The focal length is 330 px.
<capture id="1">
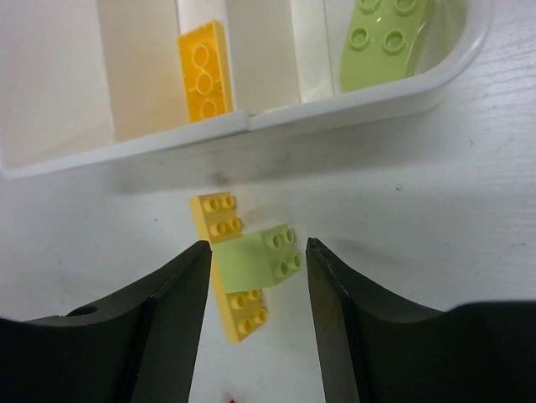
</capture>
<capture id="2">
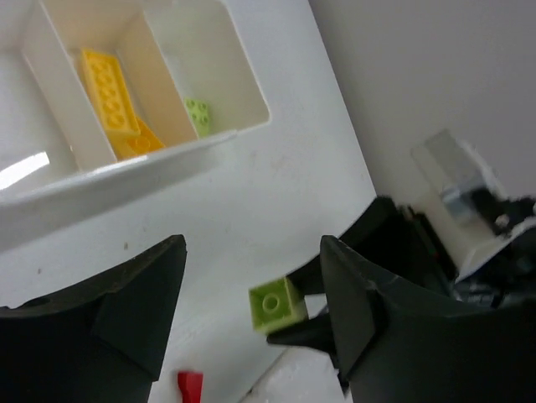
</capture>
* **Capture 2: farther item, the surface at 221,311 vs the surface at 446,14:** The surface at 446,14
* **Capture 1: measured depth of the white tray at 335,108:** 9.2 cm
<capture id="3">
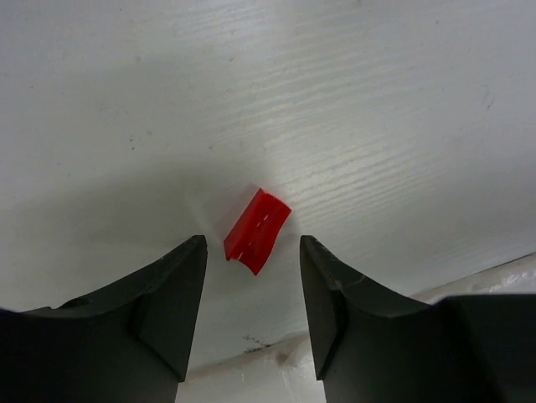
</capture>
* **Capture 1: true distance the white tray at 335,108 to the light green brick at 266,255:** 11.1 cm
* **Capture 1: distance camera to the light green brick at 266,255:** 18.6 cm
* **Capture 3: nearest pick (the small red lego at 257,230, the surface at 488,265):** The small red lego at 257,230
